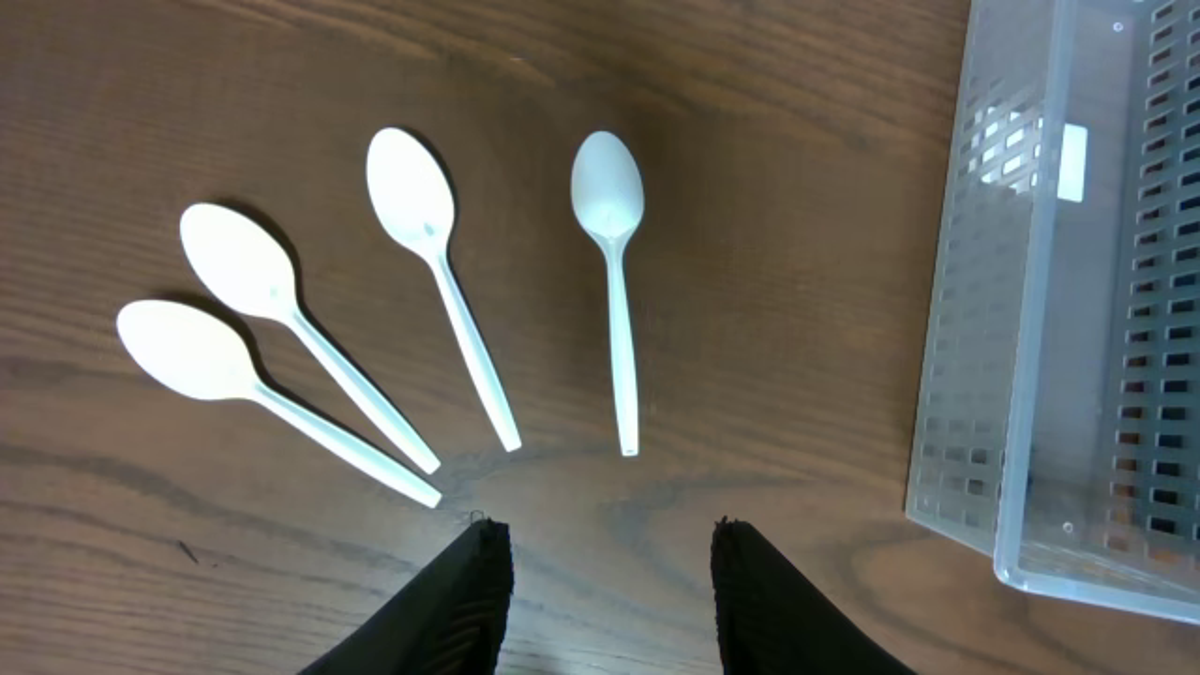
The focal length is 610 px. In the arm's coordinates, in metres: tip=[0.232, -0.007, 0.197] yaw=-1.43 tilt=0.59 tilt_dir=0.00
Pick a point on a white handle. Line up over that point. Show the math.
White handle: at (344, 443)
Where the gripper would land: (560, 461)
Offset right in the picture: about -0.104 m
Offset up in the picture: about 0.007 m
Picture right, in the arm's axes = (cos(yaw), sin(yaw)) = (cos(-1.43), sin(-1.43)) = (0.140, -0.990)
Picture up, in the arm's axes = (-sin(yaw), cos(yaw)) = (0.990, 0.140)
Move = offset right * picture right + offset up * picture up = -0.104 * (0.140, -0.990) + 0.007 * (0.990, 0.140) = (-0.008, 0.104) m
Goal = tip + move = (0.232, -0.007) + (-0.008, 0.104) = (0.224, 0.097) m
Distance to move = sqrt((-0.008)^2 + 0.104^2) = 0.104 m
Lined up already (within 0.02 m)? 0.104 >= 0.02, so no
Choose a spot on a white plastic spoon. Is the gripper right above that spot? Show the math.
White plastic spoon: at (405, 179)
Where the gripper would land: (560, 461)
Offset right in the picture: about -0.081 m
Offset up in the picture: about 0.139 m
Picture right, in the arm's axes = (cos(yaw), sin(yaw)) = (cos(-1.43), sin(-1.43)) = (0.140, -0.990)
Picture up, in the arm's axes = (-sin(yaw), cos(yaw)) = (0.990, 0.140)
Move = offset right * picture right + offset up * picture up = -0.081 * (0.140, -0.990) + 0.139 * (0.990, 0.140) = (0.126, 0.100) m
Goal = tip + move = (0.232, -0.007) + (0.126, 0.100) = (0.358, 0.093) m
Distance to move = sqrt(0.126^2 + 0.100^2) = 0.161 m
Lined up (within 0.02 m)? 0.161 >= 0.02, so no
